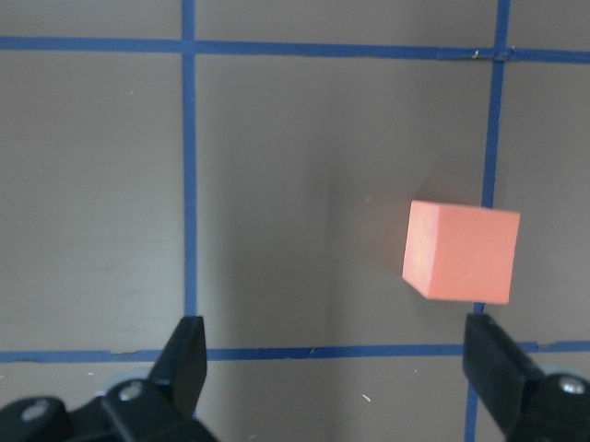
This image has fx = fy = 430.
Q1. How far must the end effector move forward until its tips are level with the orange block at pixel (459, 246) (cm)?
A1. 13.3 centimetres.

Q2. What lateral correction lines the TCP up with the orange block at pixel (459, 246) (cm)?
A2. 9.1 centimetres right.

